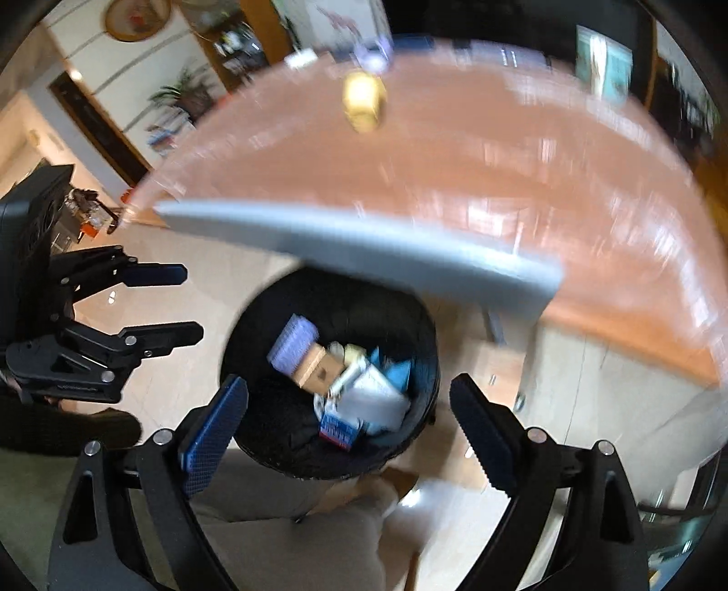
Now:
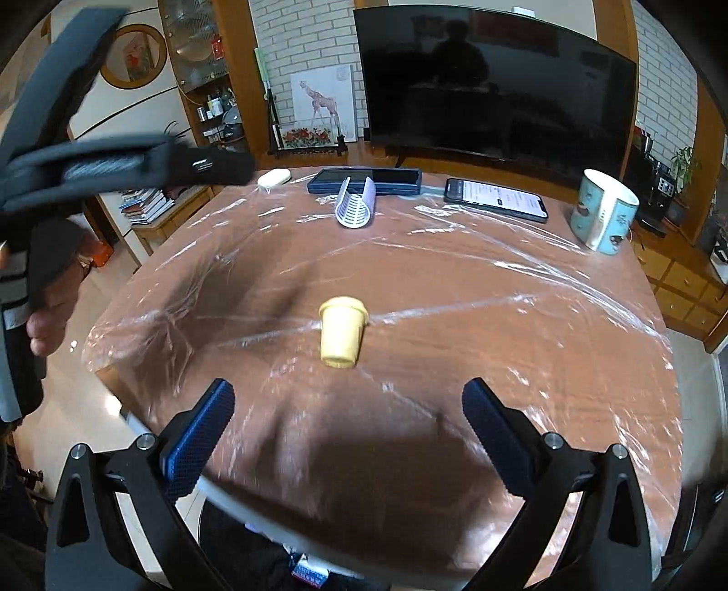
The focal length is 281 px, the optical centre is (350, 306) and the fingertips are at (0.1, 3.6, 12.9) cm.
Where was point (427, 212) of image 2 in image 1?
[439, 60]
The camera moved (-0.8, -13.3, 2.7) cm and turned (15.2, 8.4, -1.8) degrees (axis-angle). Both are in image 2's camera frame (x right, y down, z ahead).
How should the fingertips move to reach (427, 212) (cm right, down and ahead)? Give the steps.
Same point in image 1: (439, 60)
Lens distortion: too large to triangulate
Estimated depth ≈ 31.4 cm
Right of the camera ≈ 9.2 cm
Down from the camera ≈ -11.3 cm
From the fingertips = (right, down, depth) - fingertips = (9.2, -11.3, 31.4) - (0.1, 3.6, 12.9) = (9.1, -14.9, 18.5) cm
Between the fingers? no
